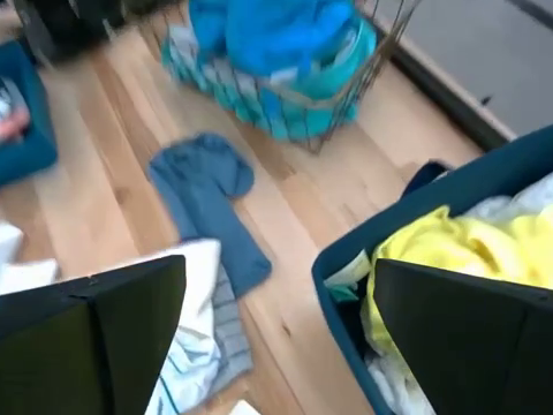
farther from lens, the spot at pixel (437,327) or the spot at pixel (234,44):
the spot at pixel (234,44)
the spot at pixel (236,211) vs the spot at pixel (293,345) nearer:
the spot at pixel (293,345)
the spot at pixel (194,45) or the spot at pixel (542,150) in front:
the spot at pixel (542,150)
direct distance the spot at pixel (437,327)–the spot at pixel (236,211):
35.4 cm
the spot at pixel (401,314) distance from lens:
9.7 cm
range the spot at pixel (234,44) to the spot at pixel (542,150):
29.0 cm
